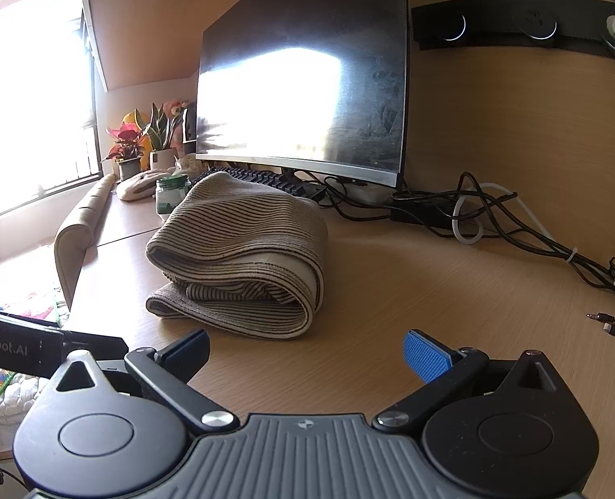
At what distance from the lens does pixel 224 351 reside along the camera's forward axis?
0.703 feet

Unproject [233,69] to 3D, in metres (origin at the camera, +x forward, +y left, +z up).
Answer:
(0.586, 0.169, 0.417)

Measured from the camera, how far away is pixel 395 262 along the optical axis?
33.1 centimetres

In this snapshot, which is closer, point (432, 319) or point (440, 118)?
point (432, 319)

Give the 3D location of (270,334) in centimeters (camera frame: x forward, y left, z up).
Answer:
(22.4, 2.9, -6.6)

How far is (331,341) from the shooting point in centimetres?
21.9

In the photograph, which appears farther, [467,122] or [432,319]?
[467,122]

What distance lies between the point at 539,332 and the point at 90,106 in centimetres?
212.6

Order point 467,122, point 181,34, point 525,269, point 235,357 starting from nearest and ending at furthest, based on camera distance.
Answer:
point 235,357
point 525,269
point 467,122
point 181,34

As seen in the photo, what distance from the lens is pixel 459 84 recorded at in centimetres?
36.3

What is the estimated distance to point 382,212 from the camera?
494 mm

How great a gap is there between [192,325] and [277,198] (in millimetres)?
145

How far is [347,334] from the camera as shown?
0.225m

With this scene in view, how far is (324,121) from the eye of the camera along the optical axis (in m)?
0.373

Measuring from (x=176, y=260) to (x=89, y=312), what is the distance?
14.8 centimetres

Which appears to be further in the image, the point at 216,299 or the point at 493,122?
the point at 493,122

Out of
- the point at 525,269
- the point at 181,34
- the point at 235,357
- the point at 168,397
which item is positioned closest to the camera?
the point at 168,397

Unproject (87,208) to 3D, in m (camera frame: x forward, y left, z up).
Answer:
(0.497, 0.459, 0.093)

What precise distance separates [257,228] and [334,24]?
0.299 m

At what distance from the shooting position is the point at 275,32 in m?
0.431

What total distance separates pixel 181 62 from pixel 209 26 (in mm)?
506

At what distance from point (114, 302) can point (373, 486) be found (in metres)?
0.335

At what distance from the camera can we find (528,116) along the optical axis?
0.944 ft
